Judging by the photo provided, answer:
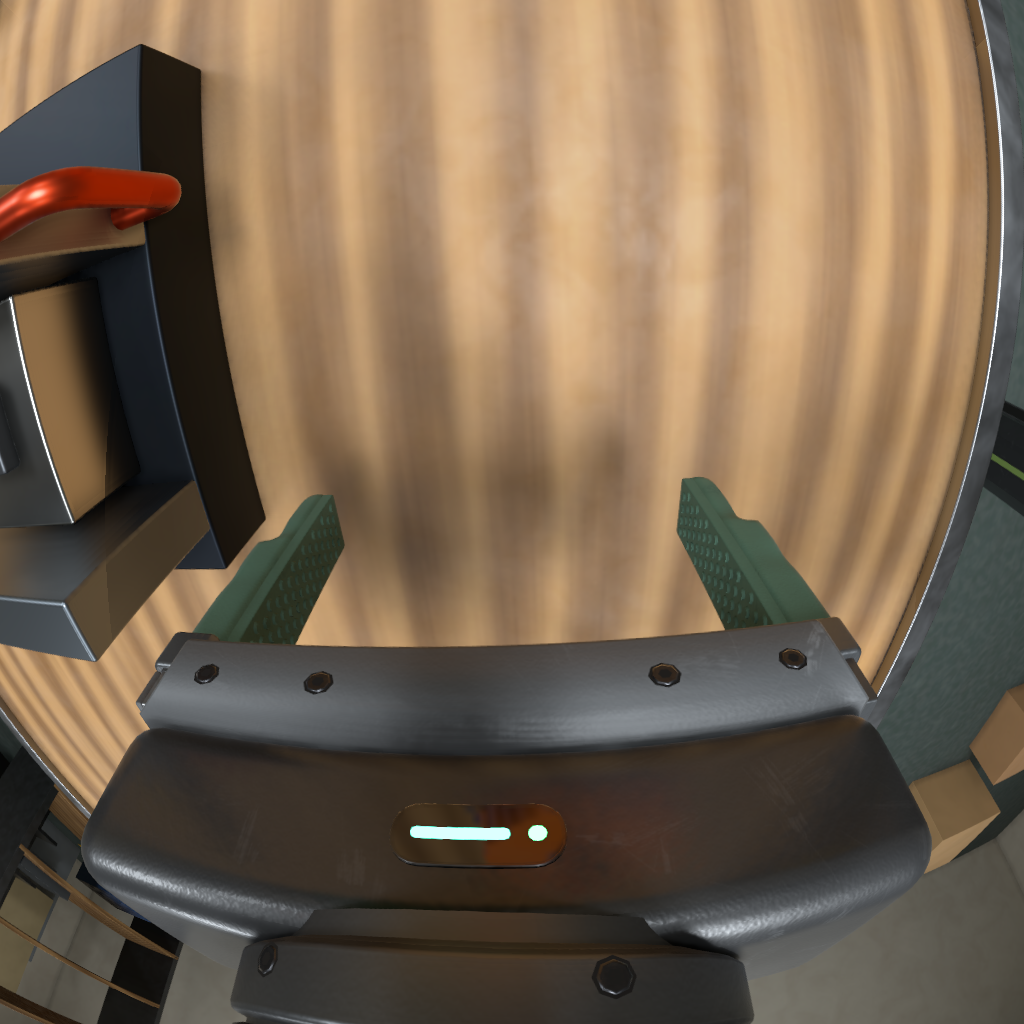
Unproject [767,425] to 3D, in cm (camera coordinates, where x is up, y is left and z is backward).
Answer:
(4.3, -12.6, -23.3)

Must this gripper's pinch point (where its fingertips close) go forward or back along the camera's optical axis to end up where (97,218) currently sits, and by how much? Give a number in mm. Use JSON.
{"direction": "back", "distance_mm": 48}

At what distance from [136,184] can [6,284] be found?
71 millimetres

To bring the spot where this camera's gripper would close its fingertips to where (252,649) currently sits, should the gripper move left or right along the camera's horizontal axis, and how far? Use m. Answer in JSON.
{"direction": "left", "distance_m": 0.042}

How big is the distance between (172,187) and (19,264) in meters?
0.055

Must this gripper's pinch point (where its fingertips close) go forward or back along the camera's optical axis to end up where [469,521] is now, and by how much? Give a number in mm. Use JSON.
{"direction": "forward", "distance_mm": 95}

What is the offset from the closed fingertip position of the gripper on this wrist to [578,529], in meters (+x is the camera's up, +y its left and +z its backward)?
(-0.009, -0.035, -0.097)

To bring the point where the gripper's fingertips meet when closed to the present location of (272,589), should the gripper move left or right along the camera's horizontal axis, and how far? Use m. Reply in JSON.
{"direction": "left", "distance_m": 0.056}

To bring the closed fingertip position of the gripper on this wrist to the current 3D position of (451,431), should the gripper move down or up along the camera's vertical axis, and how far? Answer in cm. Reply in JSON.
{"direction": "up", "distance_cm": 3.8}

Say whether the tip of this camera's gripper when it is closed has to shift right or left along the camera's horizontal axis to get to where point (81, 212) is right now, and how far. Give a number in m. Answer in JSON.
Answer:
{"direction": "left", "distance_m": 0.140}

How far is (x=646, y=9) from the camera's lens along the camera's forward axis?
0.142m

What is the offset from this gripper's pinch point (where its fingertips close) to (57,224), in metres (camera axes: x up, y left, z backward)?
(0.090, 0.140, 0.065)

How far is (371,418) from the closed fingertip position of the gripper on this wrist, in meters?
0.104

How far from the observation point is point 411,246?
0.647 ft

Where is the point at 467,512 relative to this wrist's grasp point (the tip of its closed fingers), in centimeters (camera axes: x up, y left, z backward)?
(0.0, 2.0, -9.3)

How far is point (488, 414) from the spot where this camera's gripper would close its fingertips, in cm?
8.3

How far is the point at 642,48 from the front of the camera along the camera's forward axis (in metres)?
0.152

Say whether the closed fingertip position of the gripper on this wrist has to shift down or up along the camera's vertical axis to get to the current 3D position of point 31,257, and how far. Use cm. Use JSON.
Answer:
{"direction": "up", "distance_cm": 7.5}

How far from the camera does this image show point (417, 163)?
18.0cm

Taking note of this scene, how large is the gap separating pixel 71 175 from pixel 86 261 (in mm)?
76
